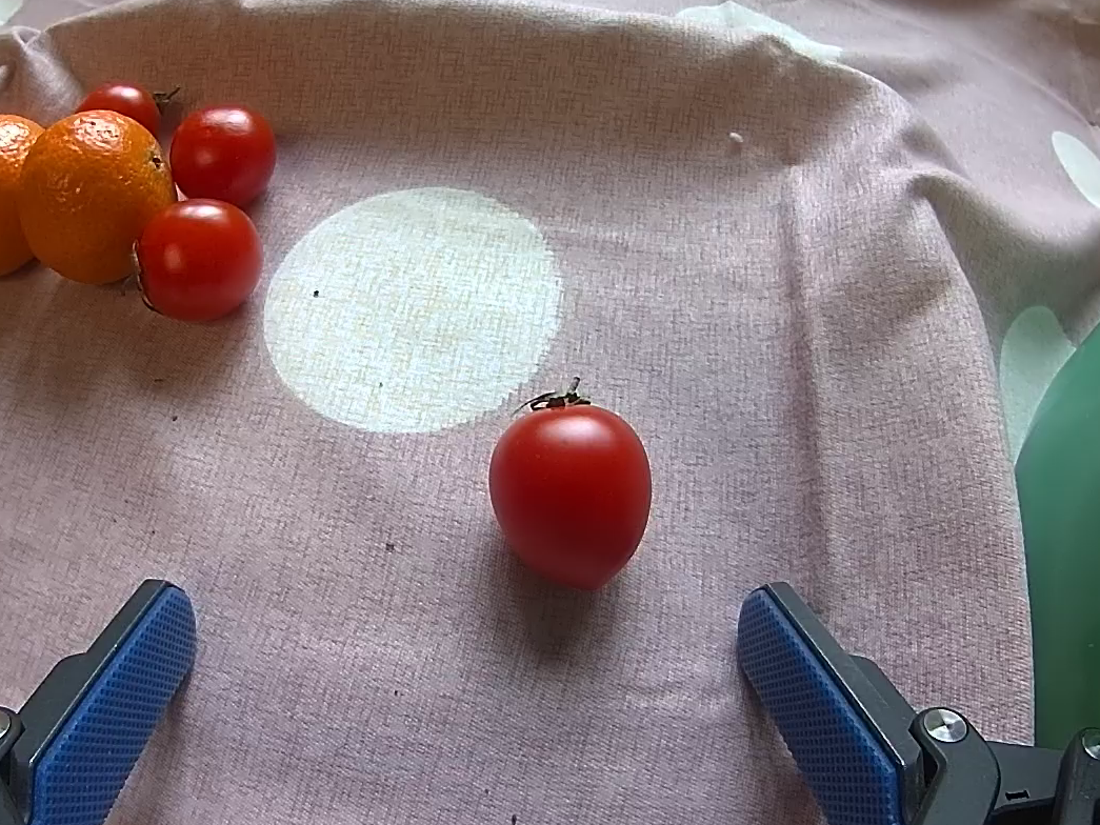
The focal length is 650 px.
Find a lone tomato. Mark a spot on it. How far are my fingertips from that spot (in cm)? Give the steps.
Where the fingertips would meet: at (478, 580), depth ≈ 12.9 cm
Lone tomato: at (571, 496), depth ≈ 9.9 cm
Ahead = object depth - fingertip depth = 9.9 - 12.9 = -3.0 cm
Right of the fingertips ≈ 1.4 cm
Down from the fingertips ≈ -2.2 cm
Total distance = sqrt(ahead^2 + right^2 + down^2) = sqrt((-3.0)^2 + 1.4^2 + (-2.2)^2) = 4.0 cm
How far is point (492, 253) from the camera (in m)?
0.15
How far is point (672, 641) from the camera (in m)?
0.10
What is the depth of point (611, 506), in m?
0.10
